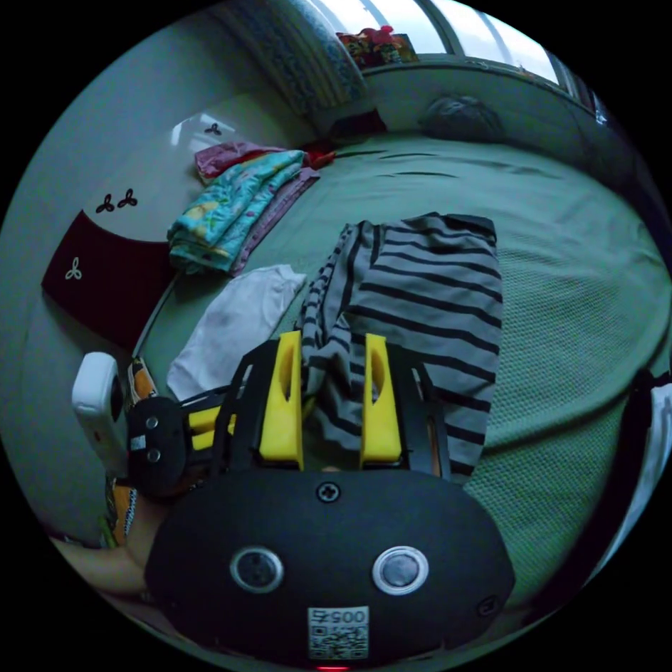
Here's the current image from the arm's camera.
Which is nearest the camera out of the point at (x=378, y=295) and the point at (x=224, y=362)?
the point at (x=378, y=295)
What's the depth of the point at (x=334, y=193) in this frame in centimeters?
49.2cm
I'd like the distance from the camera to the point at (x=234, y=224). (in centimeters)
43.4cm
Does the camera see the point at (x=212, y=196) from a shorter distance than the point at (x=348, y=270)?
no
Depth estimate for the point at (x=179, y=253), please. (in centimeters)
42.3cm
